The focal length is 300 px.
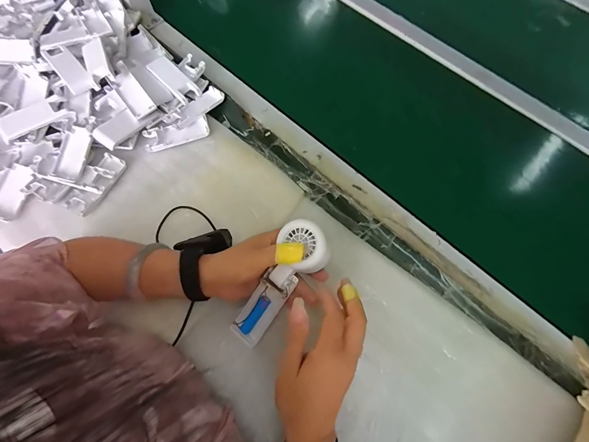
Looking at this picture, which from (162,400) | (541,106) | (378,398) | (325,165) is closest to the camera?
(162,400)

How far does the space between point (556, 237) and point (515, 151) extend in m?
0.21

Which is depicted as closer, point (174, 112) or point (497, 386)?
point (497, 386)

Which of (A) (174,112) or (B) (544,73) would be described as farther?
(B) (544,73)

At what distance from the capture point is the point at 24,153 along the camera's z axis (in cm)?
45.6

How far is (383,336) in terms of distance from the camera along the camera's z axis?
39.5 cm

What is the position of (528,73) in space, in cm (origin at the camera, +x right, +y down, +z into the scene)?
(51.7, -32.6, 66.6)

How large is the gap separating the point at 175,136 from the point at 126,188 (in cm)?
11.4

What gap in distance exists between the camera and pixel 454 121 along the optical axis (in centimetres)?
75.8

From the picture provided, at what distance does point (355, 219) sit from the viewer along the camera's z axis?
0.46 meters

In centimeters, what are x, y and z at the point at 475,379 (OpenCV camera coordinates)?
(23.4, 20.4, 38.5)

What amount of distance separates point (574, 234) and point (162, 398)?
82.5cm

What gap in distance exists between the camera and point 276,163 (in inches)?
19.05

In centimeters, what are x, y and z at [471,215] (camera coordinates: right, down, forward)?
(44.9, -1.3, 75.8)

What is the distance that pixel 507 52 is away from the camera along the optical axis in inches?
26.95

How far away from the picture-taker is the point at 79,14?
0.54 m

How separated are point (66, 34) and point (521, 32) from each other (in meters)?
0.92

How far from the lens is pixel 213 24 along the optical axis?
2.504 feet

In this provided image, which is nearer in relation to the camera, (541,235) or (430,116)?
(541,235)

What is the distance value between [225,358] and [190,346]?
1.88 inches

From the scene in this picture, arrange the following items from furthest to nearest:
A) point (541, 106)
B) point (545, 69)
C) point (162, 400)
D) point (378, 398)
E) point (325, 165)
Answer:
1. point (545, 69)
2. point (541, 106)
3. point (325, 165)
4. point (378, 398)
5. point (162, 400)

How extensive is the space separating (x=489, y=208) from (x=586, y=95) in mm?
283

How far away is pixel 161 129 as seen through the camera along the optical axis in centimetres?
49.7
